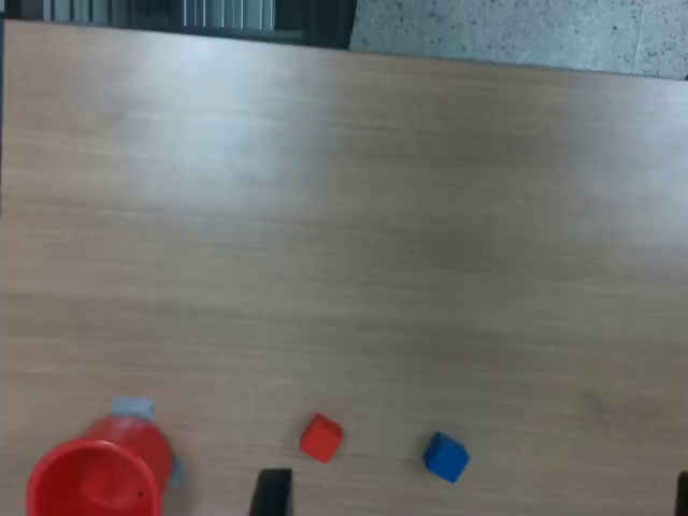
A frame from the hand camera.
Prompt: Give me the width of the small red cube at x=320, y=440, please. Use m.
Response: 0.029 metres, roughly.

